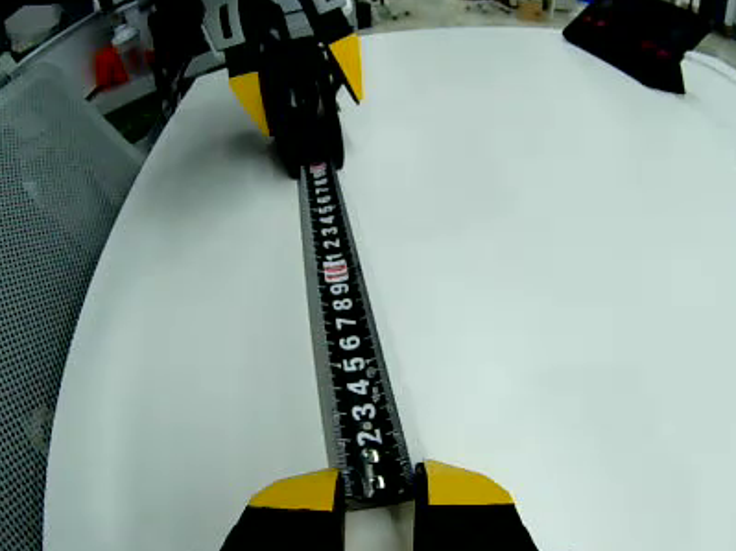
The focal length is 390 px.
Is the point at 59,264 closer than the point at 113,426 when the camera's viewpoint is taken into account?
No

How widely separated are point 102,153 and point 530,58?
0.49 m

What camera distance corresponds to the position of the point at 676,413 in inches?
4.75

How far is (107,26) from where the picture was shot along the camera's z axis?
89.5cm

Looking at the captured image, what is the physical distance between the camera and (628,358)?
142 mm

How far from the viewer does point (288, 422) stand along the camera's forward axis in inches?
5.68

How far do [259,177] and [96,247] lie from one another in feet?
0.50

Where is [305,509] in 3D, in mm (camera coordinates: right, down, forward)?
(-15, 53, 77)

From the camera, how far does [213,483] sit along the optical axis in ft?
0.42

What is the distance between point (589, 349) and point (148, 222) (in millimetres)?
285

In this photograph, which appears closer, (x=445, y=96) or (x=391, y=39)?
(x=445, y=96)

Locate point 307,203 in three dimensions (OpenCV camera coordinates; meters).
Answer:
(-0.035, -0.041, 0.222)

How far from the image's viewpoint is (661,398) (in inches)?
5.00

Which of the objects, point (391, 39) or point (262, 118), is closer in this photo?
point (262, 118)

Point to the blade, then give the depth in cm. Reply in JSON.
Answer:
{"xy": [342, 323], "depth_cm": 16.1}

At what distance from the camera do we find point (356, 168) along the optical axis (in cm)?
25.7

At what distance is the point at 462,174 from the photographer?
0.24m

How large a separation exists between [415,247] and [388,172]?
0.07m
